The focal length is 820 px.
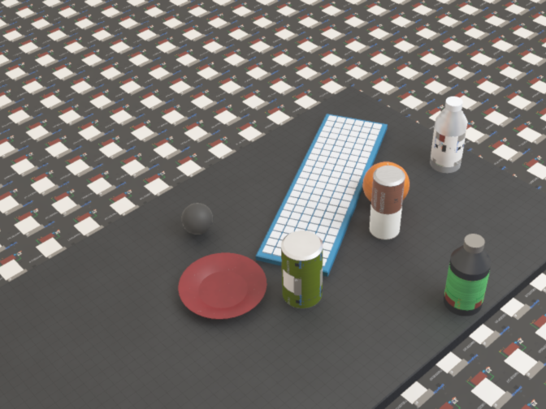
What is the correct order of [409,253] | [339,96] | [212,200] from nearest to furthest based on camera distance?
1. [409,253]
2. [212,200]
3. [339,96]

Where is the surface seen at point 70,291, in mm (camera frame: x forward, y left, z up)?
(1380, 345, -149)

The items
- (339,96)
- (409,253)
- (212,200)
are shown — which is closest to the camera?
(409,253)

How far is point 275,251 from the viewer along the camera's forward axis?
1.412 meters

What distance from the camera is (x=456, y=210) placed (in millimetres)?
1501

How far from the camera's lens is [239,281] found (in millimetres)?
1382

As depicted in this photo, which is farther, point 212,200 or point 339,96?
point 339,96

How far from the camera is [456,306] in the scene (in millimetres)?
1309

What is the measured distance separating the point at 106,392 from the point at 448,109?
0.783m

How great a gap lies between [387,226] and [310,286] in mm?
207

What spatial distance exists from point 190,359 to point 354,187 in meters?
0.474

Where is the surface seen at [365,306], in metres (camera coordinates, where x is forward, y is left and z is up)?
(1.339, -0.151, -0.167)

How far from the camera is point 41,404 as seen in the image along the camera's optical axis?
1.214 m

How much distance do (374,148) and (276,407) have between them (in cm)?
61.8

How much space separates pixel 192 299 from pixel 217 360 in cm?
12.5

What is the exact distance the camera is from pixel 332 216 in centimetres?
147.5

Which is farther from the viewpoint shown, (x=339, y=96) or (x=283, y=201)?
(x=339, y=96)

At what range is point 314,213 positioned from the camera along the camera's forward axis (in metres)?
1.481

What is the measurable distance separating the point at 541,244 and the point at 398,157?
33.1 centimetres

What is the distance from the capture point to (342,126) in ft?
5.498

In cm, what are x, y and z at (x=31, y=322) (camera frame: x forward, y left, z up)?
(133.2, 39.7, -19.4)

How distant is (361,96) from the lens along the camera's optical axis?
5.827 feet
